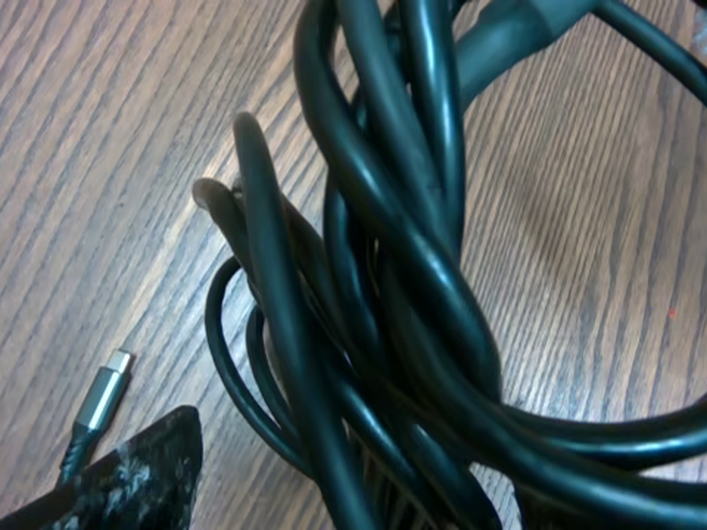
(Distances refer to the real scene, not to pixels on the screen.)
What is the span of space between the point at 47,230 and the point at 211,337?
0.08m

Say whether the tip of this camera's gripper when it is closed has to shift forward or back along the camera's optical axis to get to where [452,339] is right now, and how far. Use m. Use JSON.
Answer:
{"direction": "back", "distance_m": 0.025}

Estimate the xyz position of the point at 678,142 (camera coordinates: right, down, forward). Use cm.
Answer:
(13.7, -5.2, 19.7)

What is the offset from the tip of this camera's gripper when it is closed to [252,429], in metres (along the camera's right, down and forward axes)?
(-0.038, 0.026, 0.080)

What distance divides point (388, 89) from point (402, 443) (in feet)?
0.19

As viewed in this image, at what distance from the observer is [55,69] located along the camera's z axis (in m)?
0.21

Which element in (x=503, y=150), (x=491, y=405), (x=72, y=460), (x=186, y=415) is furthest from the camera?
(x=503, y=150)

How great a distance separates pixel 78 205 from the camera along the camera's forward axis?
0.20 metres

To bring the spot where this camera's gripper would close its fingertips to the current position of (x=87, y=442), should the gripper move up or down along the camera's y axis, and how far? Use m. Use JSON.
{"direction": "down", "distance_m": 0.030}

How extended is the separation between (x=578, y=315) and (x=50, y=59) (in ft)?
0.81

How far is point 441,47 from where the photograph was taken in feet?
0.23

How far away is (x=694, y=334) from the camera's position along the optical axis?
0.590ft

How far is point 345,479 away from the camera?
68 millimetres

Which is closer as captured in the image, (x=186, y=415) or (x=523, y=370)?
(x=186, y=415)

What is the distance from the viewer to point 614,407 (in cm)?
17.5

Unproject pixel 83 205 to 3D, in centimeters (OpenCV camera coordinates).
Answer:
(-10.9, -2.4, 19.6)

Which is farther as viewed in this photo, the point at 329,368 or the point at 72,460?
the point at 72,460

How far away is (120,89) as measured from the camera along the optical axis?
0.21 metres

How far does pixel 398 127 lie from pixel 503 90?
0.16 metres

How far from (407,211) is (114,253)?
0.16 m

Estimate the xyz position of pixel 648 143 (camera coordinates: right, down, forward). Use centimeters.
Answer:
(12.5, -5.1, 19.7)

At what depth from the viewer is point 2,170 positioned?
0.20 metres

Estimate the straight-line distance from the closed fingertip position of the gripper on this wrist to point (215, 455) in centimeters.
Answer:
10.0

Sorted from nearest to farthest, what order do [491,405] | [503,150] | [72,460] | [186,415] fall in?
[491,405] → [186,415] → [72,460] → [503,150]

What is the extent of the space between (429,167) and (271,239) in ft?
0.09

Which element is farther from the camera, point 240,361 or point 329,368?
point 240,361

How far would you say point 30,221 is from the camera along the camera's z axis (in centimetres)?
19.5
